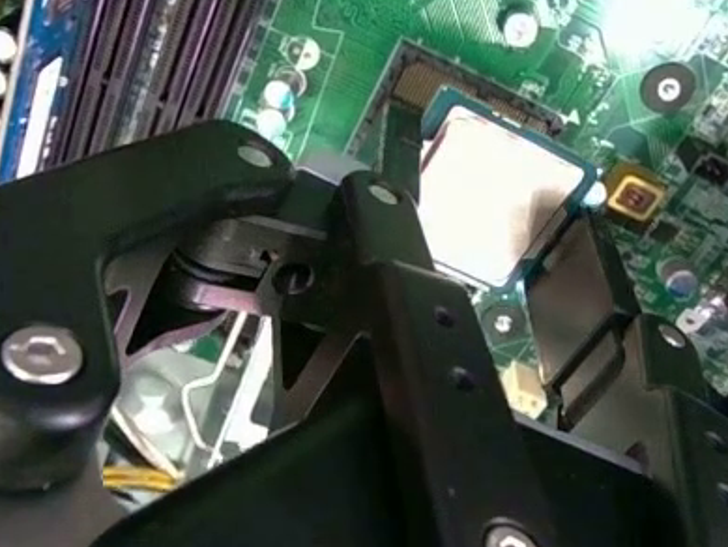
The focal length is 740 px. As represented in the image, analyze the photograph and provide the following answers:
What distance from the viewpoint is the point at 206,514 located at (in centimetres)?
6.3

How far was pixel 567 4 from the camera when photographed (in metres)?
0.152

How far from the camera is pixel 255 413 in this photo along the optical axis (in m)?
0.199

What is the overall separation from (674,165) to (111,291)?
13.5cm

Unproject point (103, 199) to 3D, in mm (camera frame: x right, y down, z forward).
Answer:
(-29, -8, 87)

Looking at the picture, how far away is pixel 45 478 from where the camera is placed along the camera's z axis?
0.066 meters

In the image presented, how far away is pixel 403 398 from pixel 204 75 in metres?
0.110

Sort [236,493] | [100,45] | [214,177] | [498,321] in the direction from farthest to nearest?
[498,321]
[100,45]
[214,177]
[236,493]

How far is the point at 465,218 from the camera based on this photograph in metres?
0.151

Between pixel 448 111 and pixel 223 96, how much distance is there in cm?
5.3

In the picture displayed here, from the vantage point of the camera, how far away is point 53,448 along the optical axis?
6.4cm

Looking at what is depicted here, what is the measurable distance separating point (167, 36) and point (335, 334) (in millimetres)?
93

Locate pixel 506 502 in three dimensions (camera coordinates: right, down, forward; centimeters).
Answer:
(1.3, 2.1, 6.8)

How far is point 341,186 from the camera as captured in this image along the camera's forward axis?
11.6 centimetres

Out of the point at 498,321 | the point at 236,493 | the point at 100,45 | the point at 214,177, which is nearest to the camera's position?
the point at 236,493

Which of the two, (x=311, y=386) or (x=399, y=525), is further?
(x=311, y=386)

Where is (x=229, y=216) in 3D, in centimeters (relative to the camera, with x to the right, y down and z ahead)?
(-1.8, -0.8, 10.1)

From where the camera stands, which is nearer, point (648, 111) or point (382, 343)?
point (382, 343)

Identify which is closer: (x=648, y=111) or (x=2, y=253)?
(x=2, y=253)

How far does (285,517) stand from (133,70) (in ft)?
0.415

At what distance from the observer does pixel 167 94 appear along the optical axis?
166mm

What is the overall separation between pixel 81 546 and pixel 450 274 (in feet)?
0.347

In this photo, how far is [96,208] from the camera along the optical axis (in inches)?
3.35
